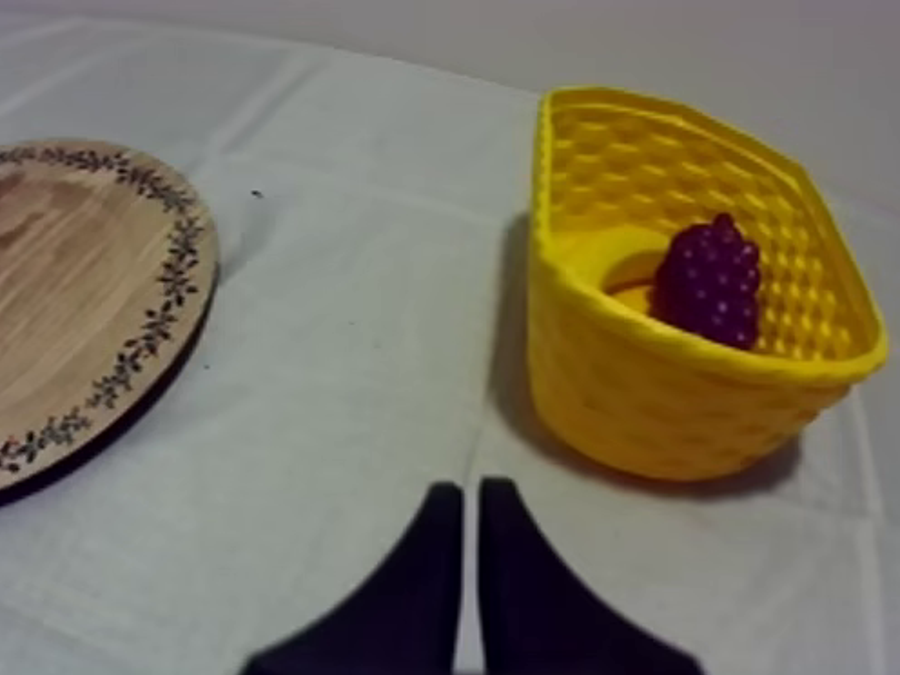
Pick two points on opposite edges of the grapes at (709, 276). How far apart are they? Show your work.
Physical span ≈ 6.0 cm
Edges: (657, 268), (759, 285)
Span in the image = √((759 - 657)² + (285 - 268)²) = 103 px
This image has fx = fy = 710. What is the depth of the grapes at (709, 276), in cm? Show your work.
Depth = focal length · physical span / span in the image = 710 · 6.0 / 103 = 41.4 cm
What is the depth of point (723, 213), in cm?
42.3
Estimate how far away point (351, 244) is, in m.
0.411
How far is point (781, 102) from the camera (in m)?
0.583
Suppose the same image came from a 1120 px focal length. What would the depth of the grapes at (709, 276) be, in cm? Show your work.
Depth = focal length · physical span / span in the image = 1120 · 6.0 / 103 = 65.2 cm
